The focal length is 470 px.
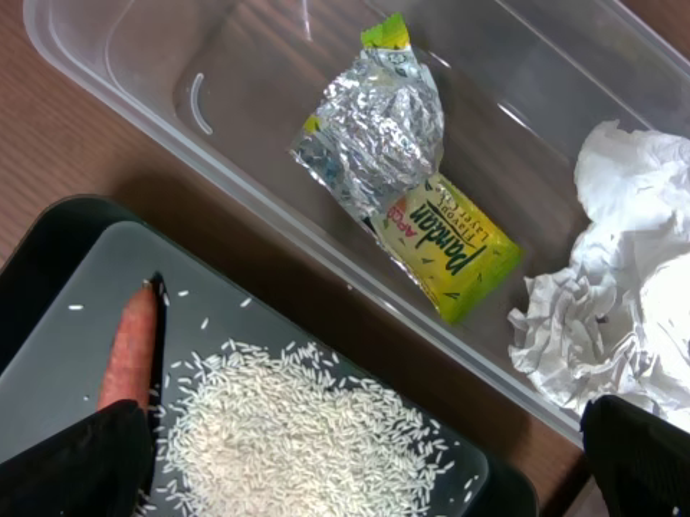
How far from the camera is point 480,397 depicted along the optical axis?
0.856ft

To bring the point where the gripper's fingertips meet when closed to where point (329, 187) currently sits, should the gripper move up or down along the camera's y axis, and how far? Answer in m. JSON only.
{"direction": "up", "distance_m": 0.070}

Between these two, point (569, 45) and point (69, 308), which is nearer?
point (569, 45)

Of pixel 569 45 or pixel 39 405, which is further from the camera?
pixel 39 405

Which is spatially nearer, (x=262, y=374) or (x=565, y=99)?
(x=565, y=99)

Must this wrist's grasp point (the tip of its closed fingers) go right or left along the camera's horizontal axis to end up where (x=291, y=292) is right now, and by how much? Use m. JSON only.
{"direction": "left", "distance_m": 0.031}

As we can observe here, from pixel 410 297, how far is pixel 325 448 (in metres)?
0.093

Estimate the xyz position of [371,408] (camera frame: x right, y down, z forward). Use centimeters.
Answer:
(1.5, 8.1, 25.3)

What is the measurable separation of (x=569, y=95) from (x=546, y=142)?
1.90 inches

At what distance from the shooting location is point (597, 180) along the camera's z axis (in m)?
0.231

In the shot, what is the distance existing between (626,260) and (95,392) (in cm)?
27.9

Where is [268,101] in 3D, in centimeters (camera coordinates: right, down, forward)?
(-4.0, -8.3, 24.7)

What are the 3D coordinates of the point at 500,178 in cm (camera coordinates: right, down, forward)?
(8.6, -4.4, 25.5)

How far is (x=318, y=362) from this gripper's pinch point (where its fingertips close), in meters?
0.158

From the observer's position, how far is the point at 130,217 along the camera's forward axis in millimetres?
234

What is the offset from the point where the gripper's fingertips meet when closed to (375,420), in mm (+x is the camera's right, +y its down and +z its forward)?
(14, 54, 158)

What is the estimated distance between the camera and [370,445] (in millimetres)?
253

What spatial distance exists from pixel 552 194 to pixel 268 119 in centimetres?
16.1

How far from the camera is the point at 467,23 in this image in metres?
0.214

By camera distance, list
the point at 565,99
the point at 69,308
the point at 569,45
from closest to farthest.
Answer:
the point at 569,45 → the point at 565,99 → the point at 69,308

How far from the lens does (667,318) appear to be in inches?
8.00

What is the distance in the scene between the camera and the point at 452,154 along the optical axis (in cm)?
25.3

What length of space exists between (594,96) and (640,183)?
0.167ft

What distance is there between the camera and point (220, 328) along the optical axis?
0.247 m

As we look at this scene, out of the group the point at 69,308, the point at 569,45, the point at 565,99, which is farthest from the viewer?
the point at 69,308

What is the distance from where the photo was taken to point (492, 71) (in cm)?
24.1

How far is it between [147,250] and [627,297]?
0.792ft
